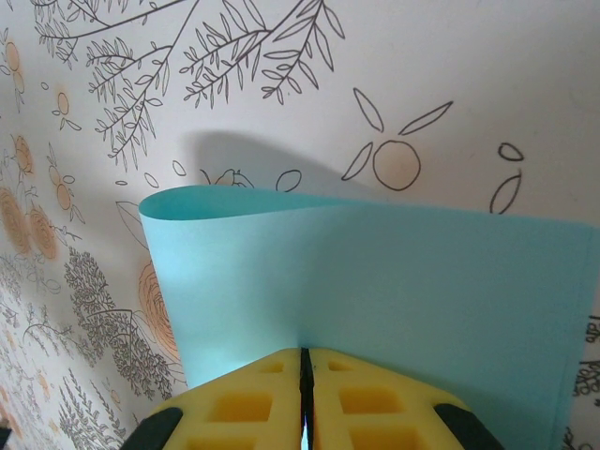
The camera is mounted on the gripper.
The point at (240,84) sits 8.4 cm from the camera.
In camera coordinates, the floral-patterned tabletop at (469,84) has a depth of 5.7 cm.
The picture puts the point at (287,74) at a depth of 7.6 cm.
